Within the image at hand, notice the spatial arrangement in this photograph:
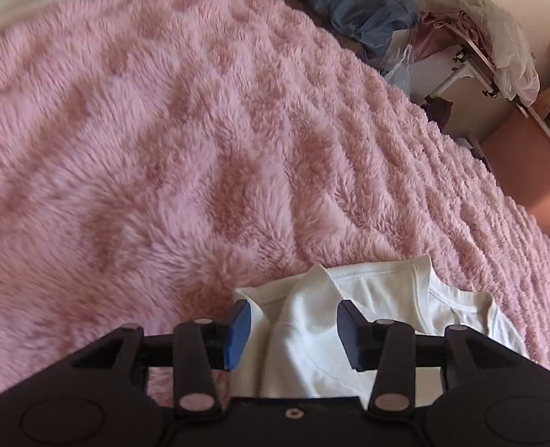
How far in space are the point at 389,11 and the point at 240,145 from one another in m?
1.121

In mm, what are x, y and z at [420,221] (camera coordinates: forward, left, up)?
(352, -164, 2)

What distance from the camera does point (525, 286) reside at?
50.9 cm

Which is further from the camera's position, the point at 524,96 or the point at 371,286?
the point at 524,96

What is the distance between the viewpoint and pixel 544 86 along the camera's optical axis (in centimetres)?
119.5

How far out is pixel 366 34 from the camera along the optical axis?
3.582 feet

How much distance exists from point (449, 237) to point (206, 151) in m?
0.343

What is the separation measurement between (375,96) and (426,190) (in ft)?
0.751

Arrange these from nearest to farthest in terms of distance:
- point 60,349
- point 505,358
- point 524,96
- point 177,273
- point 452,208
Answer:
point 505,358 → point 60,349 → point 177,273 → point 452,208 → point 524,96

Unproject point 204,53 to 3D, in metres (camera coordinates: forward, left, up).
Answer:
(0.303, 0.074, 0.173)

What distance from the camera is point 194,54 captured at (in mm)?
289

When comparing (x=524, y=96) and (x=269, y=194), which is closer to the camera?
(x=269, y=194)

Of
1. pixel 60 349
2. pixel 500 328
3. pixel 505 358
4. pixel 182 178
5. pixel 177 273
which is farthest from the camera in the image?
pixel 500 328

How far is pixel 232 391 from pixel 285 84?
1.011 ft

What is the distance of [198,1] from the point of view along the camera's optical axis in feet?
1.091

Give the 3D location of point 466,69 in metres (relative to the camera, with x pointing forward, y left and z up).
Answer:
(1.135, -0.806, 0.662)

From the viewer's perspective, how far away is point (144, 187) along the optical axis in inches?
7.90

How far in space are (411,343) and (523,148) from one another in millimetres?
1629

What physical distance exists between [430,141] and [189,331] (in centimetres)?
63.2

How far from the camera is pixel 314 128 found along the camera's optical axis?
1.133 feet

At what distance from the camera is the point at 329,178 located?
31.5cm

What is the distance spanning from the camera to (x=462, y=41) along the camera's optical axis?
3.388 feet

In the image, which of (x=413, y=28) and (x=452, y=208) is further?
(x=413, y=28)
